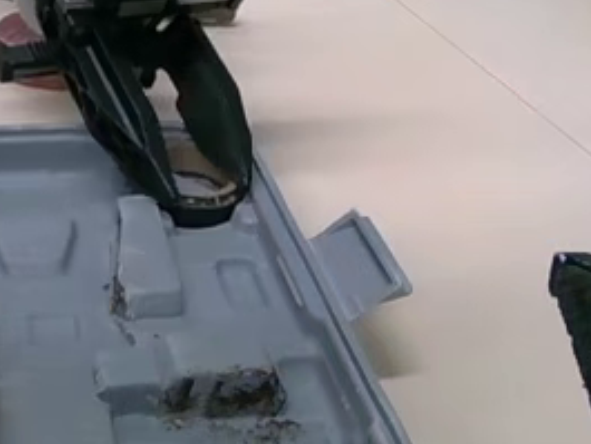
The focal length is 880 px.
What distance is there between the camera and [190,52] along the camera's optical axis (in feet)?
1.097

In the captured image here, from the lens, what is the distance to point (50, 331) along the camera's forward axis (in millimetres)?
252

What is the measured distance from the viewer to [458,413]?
25.4cm

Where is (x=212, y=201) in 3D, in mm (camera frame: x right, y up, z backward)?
(-30, 7, -306)

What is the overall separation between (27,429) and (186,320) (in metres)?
0.060

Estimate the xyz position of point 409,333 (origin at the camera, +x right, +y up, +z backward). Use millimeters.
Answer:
(34, -35, -281)

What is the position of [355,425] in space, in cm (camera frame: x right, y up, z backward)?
(1.5, -5.4, -23.7)

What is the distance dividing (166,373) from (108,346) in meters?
0.022

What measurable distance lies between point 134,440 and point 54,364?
0.034m

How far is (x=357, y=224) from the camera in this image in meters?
0.279

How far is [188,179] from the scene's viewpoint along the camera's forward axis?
319 millimetres

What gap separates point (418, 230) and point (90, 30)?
141mm

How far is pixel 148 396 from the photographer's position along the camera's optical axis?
0.772ft

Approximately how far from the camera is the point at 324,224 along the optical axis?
32.4 cm

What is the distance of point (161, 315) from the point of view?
0.862 ft

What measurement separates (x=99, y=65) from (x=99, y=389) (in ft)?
0.429

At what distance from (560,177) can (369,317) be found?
14.0cm

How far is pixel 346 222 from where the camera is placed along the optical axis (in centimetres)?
28.3
